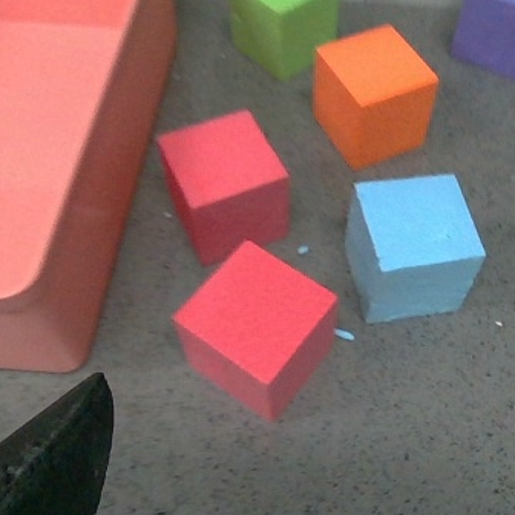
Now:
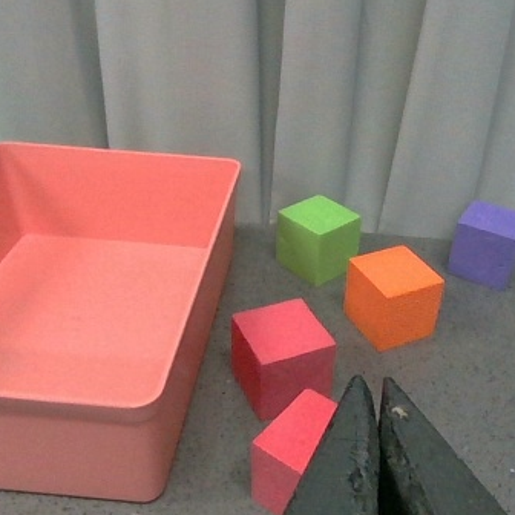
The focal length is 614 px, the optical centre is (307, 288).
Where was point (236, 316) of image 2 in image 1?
[164, 139]
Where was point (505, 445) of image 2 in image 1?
[494, 291]
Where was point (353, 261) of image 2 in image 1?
[321, 52]
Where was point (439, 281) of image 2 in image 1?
[430, 79]
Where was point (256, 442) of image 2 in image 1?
[178, 315]
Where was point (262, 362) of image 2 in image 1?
[193, 204]
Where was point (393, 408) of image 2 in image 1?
on the gripper
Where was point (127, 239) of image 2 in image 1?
[47, 21]
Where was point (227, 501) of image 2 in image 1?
[161, 369]
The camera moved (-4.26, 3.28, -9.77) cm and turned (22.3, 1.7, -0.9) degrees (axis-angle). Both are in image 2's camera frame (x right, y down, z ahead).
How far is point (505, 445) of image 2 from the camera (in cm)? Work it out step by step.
Same point in image 1: (494, 291)
Lens distortion: small
Corrected for the turn = (494, 291) rotated by (-22.3, -1.7, 0.9) degrees = (487, 545)
Shift in y = 545 - 445 = 100 px
Pixels from centre = 545 - 288 = 257 px
Depth = (focal length * move down - pixels from centre * move ahead) / shift = (614 * 3.28 - 257 * (-9.77)) / 100 = (2013.92 - (-2510.89)) / 100 = 4524.81 / 100 = 45.2 cm
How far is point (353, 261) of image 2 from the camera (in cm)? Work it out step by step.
Same point in image 1: (321, 52)
Lens distortion: small
Corrected for the turn = (321, 52) rotated by (-22.3, -1.7, 0.9) degrees = (304, 302)
Shift in x = 304 - 353 = -49 px
Pixels from centre = 304 - 307 = -3 px
Depth = (focal length * move right - pixels from centre * move ahead) / shift = (614 * (-4.26) - (-3) * (-9.77)) / (-49) = (-2615.64 - 29.31) / (-49) = -2644.95 / (-49) = 54.0 cm
